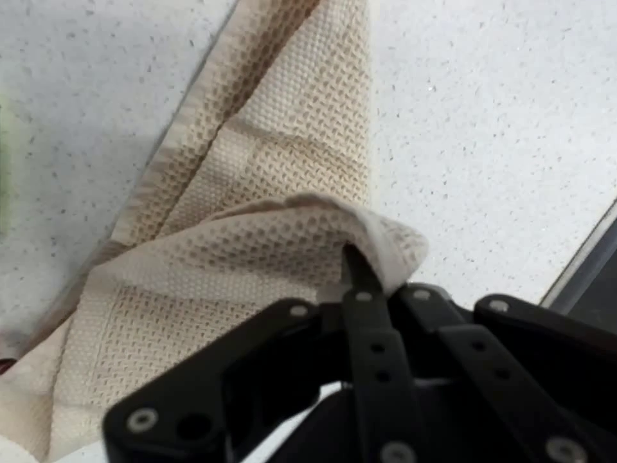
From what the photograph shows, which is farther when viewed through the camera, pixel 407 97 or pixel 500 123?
pixel 500 123

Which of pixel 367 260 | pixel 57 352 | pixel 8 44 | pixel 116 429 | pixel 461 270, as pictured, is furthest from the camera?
pixel 461 270

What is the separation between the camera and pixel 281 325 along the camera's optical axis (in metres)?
0.113

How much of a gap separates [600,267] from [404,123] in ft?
0.805

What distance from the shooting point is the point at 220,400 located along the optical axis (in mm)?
89

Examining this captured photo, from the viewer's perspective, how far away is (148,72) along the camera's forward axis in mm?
199

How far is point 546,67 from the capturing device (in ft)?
0.887

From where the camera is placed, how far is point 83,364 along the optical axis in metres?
0.246

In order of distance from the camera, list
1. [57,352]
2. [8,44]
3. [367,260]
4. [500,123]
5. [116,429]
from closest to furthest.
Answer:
[116,429] → [367,260] → [8,44] → [57,352] → [500,123]

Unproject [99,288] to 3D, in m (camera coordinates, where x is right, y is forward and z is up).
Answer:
(-0.105, 0.230, -0.029)

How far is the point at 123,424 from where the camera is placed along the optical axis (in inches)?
3.25

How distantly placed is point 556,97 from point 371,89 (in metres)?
0.123

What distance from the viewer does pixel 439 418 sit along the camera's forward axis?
88 mm

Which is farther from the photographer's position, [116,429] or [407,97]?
[407,97]

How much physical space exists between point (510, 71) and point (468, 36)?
1.46 inches

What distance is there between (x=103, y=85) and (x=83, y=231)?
0.074 meters

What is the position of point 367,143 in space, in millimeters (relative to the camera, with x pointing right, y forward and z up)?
(30, 246, 46)

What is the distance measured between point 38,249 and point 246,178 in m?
0.108

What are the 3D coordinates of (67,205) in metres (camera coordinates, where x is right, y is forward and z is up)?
(-0.115, 0.218, 0.012)

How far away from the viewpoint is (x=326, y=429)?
3.29 inches

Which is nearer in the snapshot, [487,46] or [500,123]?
[487,46]

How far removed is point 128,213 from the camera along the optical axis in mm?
229

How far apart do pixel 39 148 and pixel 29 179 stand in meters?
0.016
